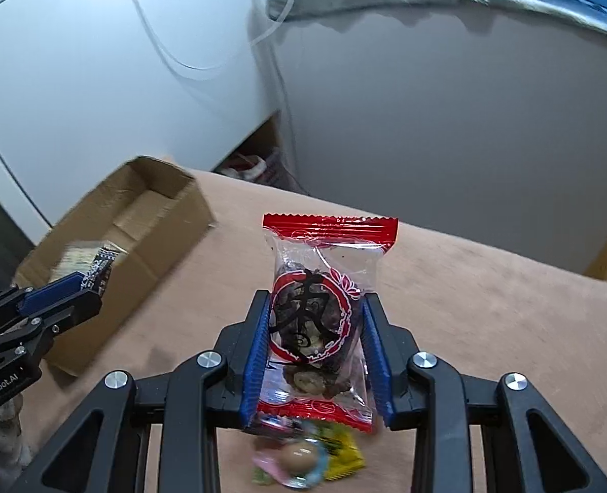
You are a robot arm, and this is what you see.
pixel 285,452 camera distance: 0.179 m
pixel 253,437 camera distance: 0.204 m
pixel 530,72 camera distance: 0.398 m
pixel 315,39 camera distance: 0.589 m
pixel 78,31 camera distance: 0.293 m
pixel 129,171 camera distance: 0.390 m
